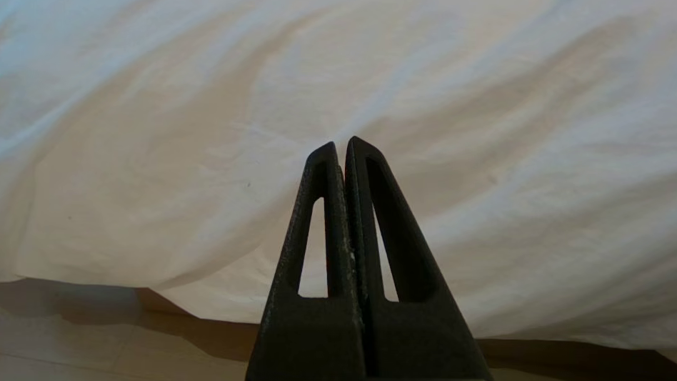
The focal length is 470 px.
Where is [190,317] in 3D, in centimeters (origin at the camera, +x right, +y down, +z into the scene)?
(-27.7, 23.6, 85.2)

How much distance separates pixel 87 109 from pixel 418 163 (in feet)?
1.106

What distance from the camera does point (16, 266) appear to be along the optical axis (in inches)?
22.48

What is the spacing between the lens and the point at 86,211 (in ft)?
1.592

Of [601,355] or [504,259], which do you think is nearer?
[504,259]

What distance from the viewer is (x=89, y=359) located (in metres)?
0.798

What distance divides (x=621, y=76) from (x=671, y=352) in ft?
0.946

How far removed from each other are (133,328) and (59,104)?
1.702 ft

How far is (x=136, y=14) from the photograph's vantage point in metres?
0.478

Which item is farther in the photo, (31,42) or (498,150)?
(31,42)

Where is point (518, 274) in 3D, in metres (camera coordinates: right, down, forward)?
(0.159, 0.075, 0.427)

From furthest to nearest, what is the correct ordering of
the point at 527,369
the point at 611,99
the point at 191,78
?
the point at 527,369 > the point at 191,78 > the point at 611,99

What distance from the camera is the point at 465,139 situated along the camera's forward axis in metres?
0.420

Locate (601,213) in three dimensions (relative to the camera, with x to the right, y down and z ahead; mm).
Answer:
(215, 18, 395)

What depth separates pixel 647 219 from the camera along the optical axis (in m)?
0.387

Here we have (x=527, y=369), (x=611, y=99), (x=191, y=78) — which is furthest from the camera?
(x=527, y=369)

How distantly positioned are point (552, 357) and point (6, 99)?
856mm

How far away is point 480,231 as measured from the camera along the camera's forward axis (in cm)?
41.8

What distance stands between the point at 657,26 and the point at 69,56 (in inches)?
22.41

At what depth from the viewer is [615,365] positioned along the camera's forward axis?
30.44 inches

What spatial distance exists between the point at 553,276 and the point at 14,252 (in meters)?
0.610

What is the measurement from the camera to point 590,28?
0.421m

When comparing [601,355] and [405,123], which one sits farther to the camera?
[601,355]
